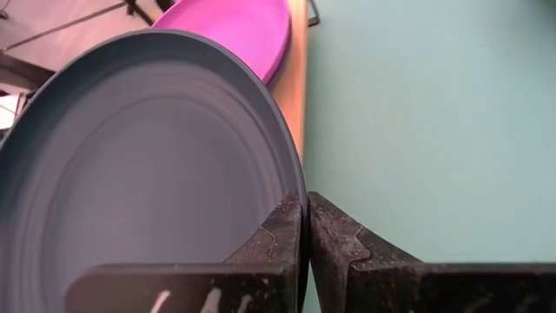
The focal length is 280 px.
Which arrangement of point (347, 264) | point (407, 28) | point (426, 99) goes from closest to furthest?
point (347, 264), point (426, 99), point (407, 28)

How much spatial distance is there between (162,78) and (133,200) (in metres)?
0.07

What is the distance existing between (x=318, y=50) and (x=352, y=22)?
0.162 ft

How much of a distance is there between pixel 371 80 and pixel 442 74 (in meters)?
0.06

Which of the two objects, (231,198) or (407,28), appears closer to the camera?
(231,198)

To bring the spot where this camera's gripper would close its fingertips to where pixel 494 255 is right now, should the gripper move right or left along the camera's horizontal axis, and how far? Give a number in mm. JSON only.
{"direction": "right", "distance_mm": 131}

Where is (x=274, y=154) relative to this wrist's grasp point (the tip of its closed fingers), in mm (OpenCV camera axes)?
(-13, -21, 13)

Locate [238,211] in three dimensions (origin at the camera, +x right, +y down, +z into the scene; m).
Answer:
(-0.019, 0.024, 0.129)

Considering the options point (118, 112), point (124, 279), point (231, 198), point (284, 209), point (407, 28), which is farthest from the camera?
point (407, 28)

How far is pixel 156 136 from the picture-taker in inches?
5.91

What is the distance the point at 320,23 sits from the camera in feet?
1.09

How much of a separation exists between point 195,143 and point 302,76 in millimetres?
144

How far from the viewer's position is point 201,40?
5.12 inches

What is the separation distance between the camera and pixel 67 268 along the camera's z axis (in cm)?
14.9

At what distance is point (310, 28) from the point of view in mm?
335

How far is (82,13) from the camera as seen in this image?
2816mm

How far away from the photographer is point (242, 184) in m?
0.13

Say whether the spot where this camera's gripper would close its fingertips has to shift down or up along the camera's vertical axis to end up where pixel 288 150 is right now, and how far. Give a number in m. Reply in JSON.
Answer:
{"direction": "up", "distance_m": 0.022}

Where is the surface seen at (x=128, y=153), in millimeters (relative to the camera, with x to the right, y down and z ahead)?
(-84, -3, 154)

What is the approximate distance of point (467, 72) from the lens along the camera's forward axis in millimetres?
240

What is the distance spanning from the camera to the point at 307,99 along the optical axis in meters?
0.29

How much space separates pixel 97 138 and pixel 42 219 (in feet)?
0.18

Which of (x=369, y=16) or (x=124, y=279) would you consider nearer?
(x=124, y=279)

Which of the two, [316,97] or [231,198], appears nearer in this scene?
[231,198]

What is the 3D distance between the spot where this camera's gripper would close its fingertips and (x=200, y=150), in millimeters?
64

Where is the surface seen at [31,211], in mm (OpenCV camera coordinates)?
(-143, 30, 160)
